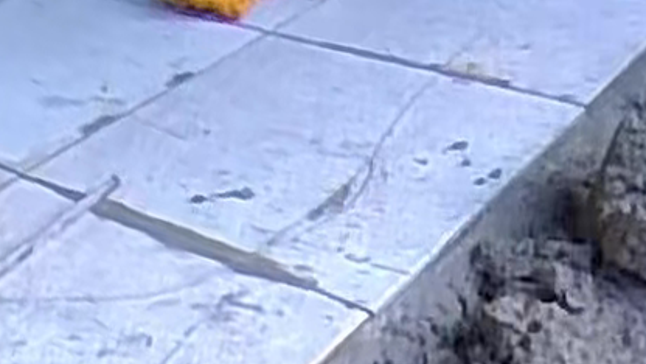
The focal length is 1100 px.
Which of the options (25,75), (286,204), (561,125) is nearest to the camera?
(286,204)

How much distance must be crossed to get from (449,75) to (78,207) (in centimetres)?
45.5

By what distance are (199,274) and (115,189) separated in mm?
162

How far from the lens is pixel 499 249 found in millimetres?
923

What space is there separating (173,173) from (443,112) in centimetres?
28.4

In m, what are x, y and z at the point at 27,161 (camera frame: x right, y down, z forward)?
(-0.296, -0.021, 1.081)

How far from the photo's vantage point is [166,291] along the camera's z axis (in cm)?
87.6

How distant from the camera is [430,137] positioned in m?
1.078

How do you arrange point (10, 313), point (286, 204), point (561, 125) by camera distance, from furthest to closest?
point (561, 125) → point (286, 204) → point (10, 313)

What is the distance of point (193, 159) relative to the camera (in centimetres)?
105.7

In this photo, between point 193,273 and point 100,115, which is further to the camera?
point 100,115

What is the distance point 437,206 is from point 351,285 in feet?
0.499

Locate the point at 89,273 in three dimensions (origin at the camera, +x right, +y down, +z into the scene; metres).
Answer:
(-0.194, 0.076, 0.903)

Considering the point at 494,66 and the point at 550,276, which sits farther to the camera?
the point at 494,66

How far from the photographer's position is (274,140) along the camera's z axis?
1.088 metres

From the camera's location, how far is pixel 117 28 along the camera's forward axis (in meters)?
1.349

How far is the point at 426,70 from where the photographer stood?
3.992 ft

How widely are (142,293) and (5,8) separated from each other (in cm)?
66.0

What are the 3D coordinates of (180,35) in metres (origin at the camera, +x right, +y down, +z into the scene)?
(-0.170, -0.176, 1.301)

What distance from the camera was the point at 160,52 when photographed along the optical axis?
1.269m

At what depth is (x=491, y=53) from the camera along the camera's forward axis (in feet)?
4.073

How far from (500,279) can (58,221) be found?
14.98 inches

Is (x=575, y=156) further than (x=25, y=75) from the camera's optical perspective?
No
